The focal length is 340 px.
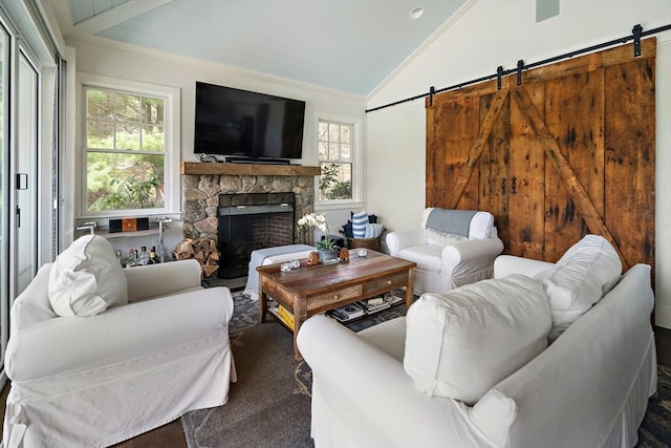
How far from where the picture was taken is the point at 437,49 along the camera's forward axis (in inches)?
172

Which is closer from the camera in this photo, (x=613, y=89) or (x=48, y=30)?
(x=48, y=30)

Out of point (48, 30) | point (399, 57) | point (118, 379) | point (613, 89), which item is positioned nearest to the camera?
point (118, 379)

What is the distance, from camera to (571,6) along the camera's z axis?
3223 millimetres

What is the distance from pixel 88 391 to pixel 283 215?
11.1 ft

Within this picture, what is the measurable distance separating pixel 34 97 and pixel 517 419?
3629 millimetres

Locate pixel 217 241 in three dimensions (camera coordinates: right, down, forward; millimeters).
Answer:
(-1432, 216, 4078)

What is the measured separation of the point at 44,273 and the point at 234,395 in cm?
118

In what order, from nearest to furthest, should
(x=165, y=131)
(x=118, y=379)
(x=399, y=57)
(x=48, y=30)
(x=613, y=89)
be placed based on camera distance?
(x=118, y=379), (x=48, y=30), (x=613, y=89), (x=165, y=131), (x=399, y=57)

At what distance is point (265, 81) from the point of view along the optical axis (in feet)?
14.5

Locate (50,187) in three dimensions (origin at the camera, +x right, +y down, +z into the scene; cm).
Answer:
(-234, -30, 276)

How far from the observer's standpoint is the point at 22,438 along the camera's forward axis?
4.35 ft

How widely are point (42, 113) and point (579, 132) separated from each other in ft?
15.5

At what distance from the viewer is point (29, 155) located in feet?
8.48

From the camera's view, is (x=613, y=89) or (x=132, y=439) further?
(x=613, y=89)

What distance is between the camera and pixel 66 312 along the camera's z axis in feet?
4.66

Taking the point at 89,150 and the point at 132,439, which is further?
the point at 89,150

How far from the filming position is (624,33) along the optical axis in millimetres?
2932

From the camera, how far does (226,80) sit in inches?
162

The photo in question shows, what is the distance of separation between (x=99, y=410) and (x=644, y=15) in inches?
184

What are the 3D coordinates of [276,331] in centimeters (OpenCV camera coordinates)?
(-47, 85, 266)

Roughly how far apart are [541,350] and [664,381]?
1.65 metres

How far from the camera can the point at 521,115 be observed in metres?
3.64
